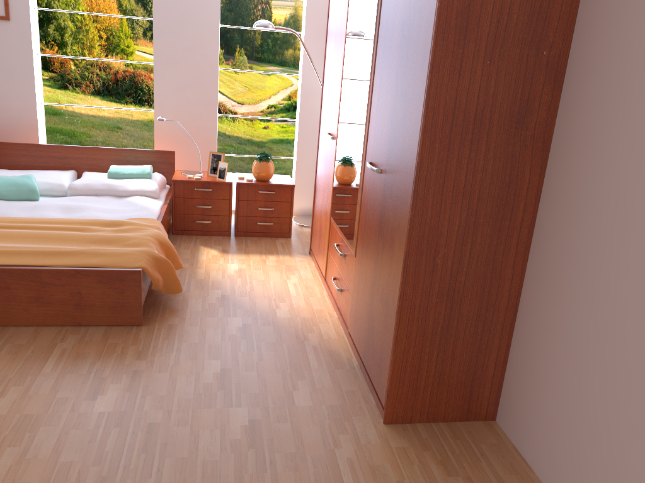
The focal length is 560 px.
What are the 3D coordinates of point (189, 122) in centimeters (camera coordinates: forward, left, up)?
(464, 111, 99)

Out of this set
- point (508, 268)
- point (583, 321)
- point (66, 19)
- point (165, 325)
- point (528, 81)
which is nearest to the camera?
point (583, 321)

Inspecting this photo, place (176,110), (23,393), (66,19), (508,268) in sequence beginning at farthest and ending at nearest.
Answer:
(66,19) > (176,110) > (23,393) > (508,268)

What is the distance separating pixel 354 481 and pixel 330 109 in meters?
2.23

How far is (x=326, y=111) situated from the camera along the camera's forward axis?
3.52 m

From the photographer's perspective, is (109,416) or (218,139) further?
(218,139)

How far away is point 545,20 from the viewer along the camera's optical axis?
5.81 ft

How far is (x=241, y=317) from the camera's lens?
116 inches

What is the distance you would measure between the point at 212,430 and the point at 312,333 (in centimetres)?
91

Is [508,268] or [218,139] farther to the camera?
[218,139]

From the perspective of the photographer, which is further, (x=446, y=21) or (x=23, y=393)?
(x=23, y=393)

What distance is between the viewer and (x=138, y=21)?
6219mm

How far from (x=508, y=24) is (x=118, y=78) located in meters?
5.57

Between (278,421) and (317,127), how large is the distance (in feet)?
10.4

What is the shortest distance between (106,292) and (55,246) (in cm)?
39

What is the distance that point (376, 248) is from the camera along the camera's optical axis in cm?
232

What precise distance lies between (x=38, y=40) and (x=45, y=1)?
1911mm

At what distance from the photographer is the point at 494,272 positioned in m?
2.02

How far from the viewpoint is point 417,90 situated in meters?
1.88

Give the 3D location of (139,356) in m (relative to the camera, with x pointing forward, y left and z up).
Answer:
(2.49, 0.81, -0.51)

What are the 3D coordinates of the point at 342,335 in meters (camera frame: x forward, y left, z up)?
(2.84, -0.10, -0.48)

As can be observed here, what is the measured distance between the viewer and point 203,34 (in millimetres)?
4449

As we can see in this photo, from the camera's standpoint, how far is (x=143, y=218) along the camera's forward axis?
3360 mm
